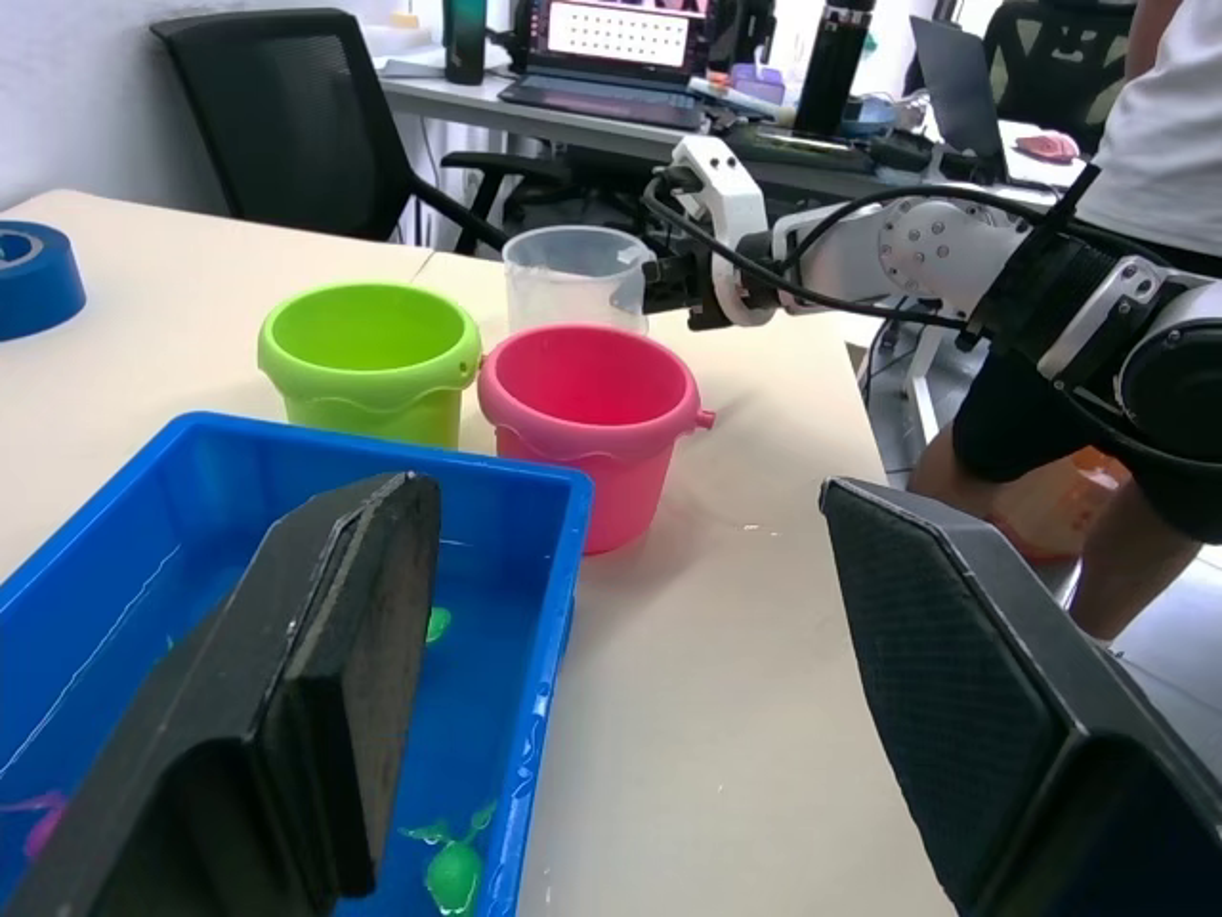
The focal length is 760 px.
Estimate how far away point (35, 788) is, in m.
0.264
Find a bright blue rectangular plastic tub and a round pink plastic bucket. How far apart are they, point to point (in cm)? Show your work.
Bright blue rectangular plastic tub: pixel (163, 539), depth ≈ 34.0 cm
Round pink plastic bucket: pixel (596, 400), depth ≈ 46.5 cm
Gap across the image ≈ 20.8 cm
Depth gap = 46.5 − 34.0 = 12.5 cm
Distance = √(gap across the image² + depth gap²) = √(20.8² + 12.5²) = 24.3 cm
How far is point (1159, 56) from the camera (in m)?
0.780
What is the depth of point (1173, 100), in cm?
76.0
